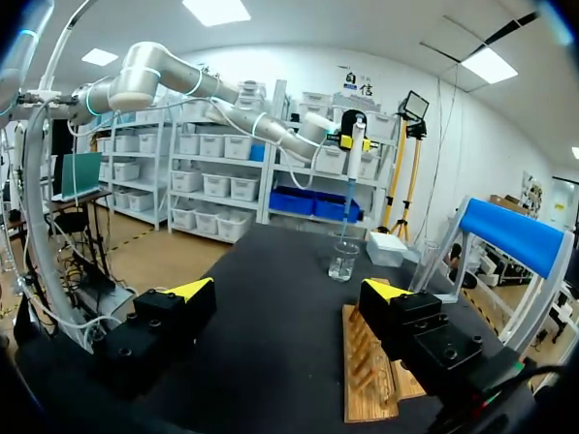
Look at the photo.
Please tell me the depth of the rack @ 371,372 as seen from the camera. roughly 18 cm
I'm wondering how far the rack @ 371,372 is from pixel 433,87. roughly 310 cm
Quick one: pixel 405,103 or pixel 215,247, which is farther out from the camera? pixel 215,247
Depth ordering question: pixel 433,87 in front of pixel 259,225 relative to the camera? nope
how far between pixel 162,190 and pixel 215,247 roughly 114 cm
Check whether the distance from the camera to pixel 162,190 is below 120 cm. nope
500 cm — is pixel 206,206 closer than that to the camera? yep
